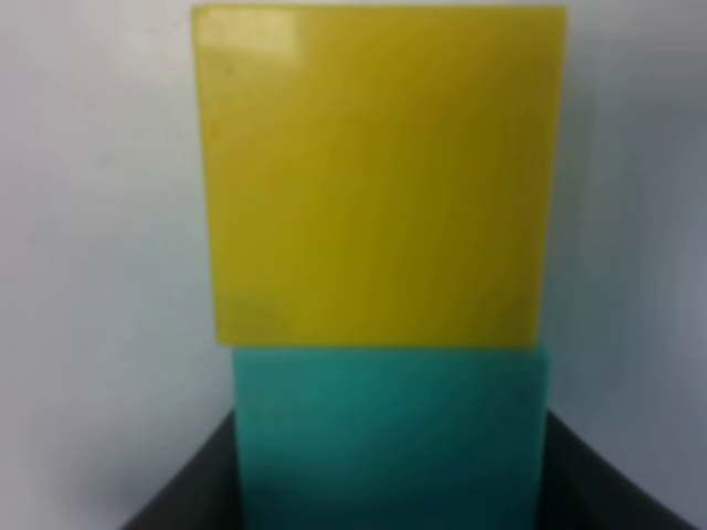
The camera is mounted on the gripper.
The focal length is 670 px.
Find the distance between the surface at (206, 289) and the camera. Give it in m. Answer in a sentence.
From where the picture was taken, the surface at (206, 289) is about 0.122 m away.

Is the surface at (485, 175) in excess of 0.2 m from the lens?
Nope.

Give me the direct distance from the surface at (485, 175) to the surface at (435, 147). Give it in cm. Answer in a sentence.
Measured in 3D, the distance from the surface at (485, 175) to the surface at (435, 147) is 0.7 cm.

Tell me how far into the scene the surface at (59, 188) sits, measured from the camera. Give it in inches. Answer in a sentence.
Relative to the camera, the surface at (59, 188) sits at a depth of 4.6 in.

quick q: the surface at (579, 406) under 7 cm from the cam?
Nope.

